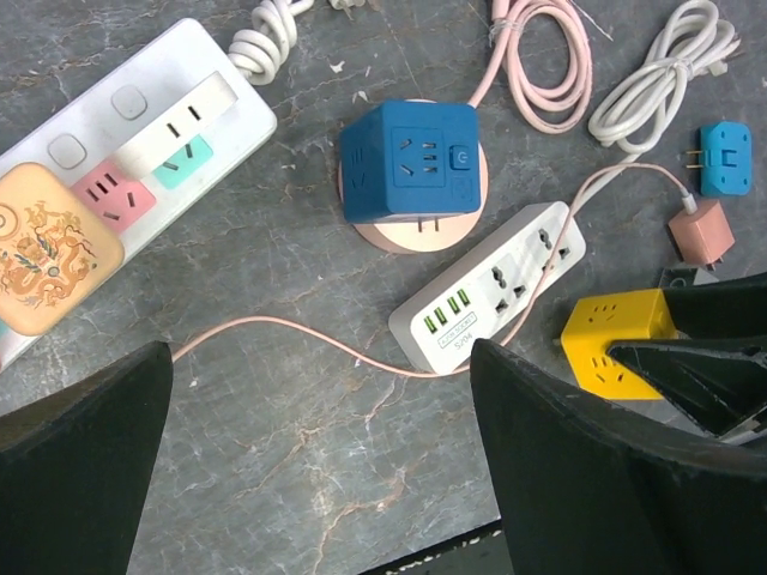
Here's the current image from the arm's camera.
> If the blue cube plug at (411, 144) rolls and bumps the yellow cube at (618, 316), does the yellow cube at (618, 316) get pushed right or left as the camera sees it?
right
> Picture a shutter sliding down over the image from the top. Which gets covered first: the blue cube plug or the yellow cube at (618, 316)?
the blue cube plug
> If we keep only the pixel columns to the left of the yellow cube at (618, 316)'s center, is the blue cube plug's center kept?
yes
